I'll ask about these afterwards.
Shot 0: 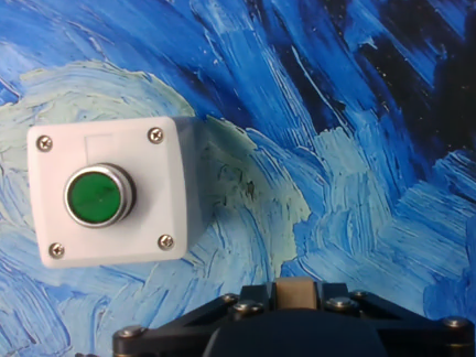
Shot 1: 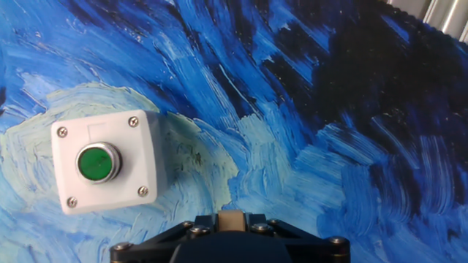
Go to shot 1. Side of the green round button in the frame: left.
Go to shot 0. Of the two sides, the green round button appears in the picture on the left.
